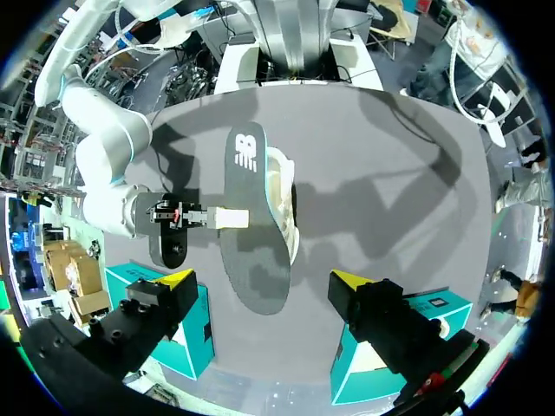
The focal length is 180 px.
> Next, the distance between the surface at (237, 175) and the surface at (270, 278). [centimeters]
13.9 centimetres.
> In this image, is the surface at (239, 325) over 86 centimetres away from the camera?
No.
> Range to the surface at (193, 77) in centimeters?
126.9 centimetres.
> From where the camera stands, is the surface at (226, 303) or the surface at (237, 175) closer?
The surface at (237, 175).
> More than 50 centimetres between the camera and the surface at (270, 278)?
No.
> Looking at this photo, is the surface at (299, 341) or the surface at (371, 80) farther from where the picture was taken?
The surface at (371, 80).
> Estimate the distance that separates the surface at (193, 77) and the surface at (299, 341). [centimeters]
195.4 centimetres.
